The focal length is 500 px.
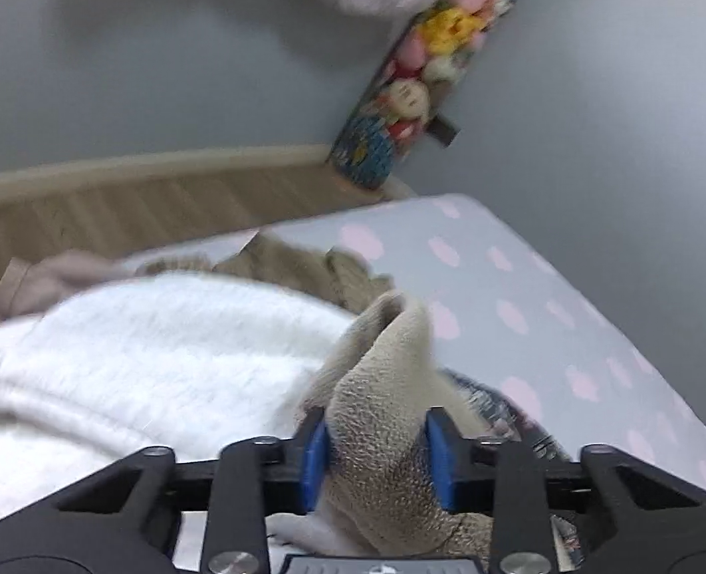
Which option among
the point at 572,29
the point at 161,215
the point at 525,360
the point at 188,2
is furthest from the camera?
the point at 572,29

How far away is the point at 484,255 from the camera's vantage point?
32.37 inches

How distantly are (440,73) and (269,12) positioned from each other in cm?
73.0

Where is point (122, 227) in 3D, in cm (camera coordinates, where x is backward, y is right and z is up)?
(-110.6, -56.5, 14.6)

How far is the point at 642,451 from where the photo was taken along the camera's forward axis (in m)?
0.608

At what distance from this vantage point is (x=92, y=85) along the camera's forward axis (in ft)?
3.083

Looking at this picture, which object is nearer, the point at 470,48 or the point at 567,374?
the point at 567,374

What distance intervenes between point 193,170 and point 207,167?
0.173 ft

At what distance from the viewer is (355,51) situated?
1.534 m

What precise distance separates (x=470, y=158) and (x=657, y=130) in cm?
71.8

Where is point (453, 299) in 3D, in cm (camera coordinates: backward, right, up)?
(-64.4, 13.4, -1.7)

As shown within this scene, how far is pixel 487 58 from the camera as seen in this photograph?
1.661 m

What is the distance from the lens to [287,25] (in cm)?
123.0

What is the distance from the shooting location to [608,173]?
152.5 cm

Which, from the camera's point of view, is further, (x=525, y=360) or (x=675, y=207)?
(x=675, y=207)

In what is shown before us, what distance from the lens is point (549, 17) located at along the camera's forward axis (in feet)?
4.896

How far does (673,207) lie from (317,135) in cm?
131.2

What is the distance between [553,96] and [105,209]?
58.73 inches

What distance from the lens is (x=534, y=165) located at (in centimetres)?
167.0

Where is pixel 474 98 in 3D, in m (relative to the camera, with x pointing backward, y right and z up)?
(-1.734, 0.452, 0.722)

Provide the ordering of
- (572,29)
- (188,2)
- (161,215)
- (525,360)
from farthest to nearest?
(572,29)
(161,215)
(188,2)
(525,360)

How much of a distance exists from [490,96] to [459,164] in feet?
0.964

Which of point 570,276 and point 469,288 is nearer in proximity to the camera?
point 469,288
